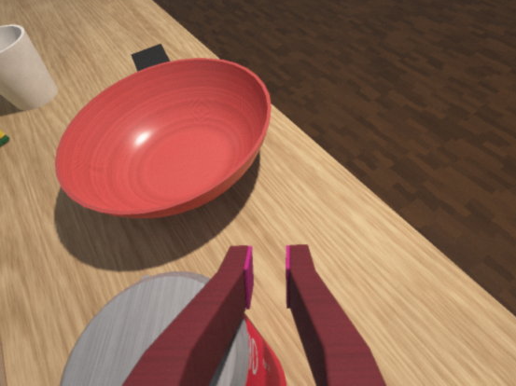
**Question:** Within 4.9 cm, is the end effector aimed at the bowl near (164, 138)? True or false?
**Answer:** false

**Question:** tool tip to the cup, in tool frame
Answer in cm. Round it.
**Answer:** It needs 29 cm left, 6 cm up and 29 cm forward.

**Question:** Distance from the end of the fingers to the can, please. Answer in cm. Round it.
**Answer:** It measures 5 cm.

